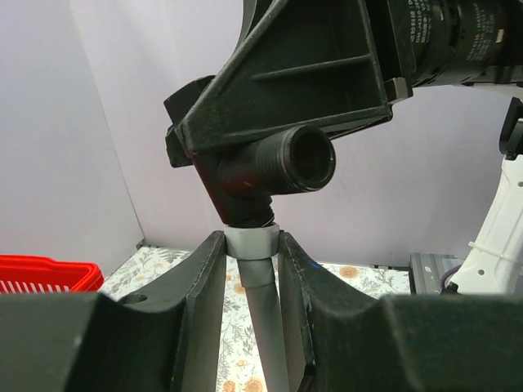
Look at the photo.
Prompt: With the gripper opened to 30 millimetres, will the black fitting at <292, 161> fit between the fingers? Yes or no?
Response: yes

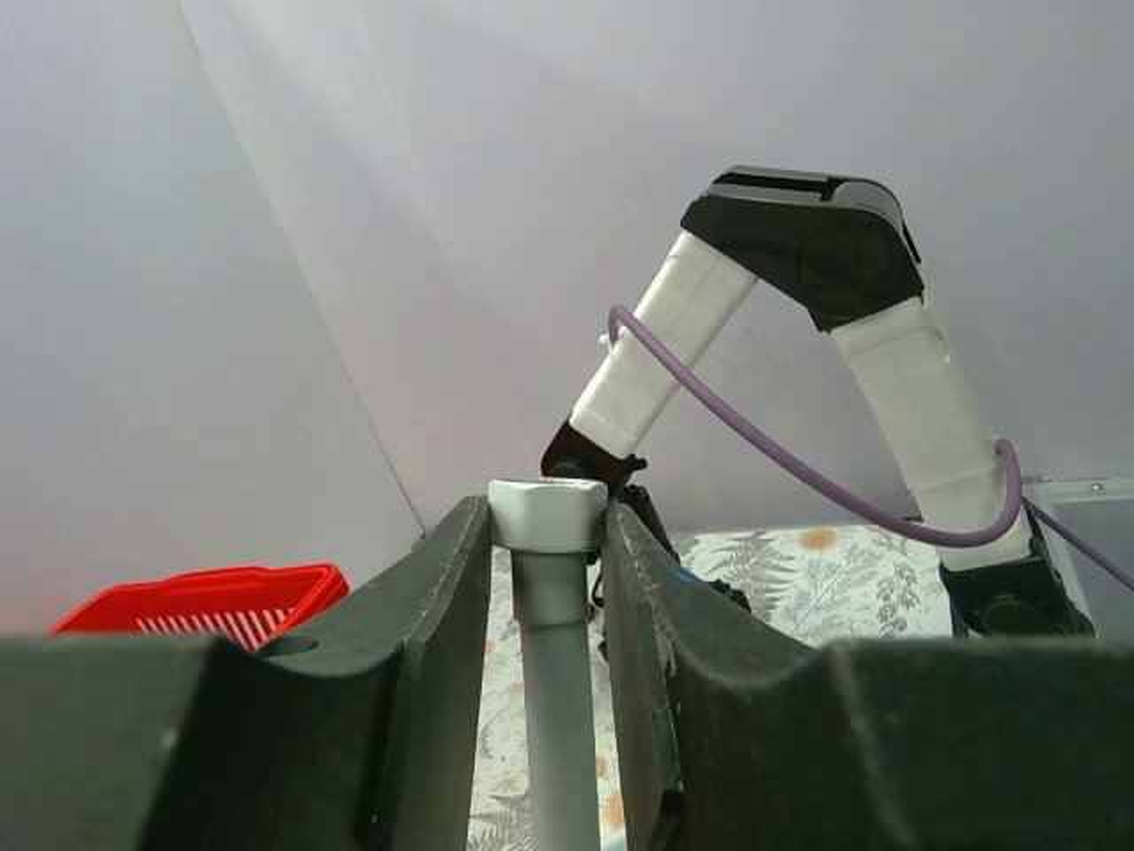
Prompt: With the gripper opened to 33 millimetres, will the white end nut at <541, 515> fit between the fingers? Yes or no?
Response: yes

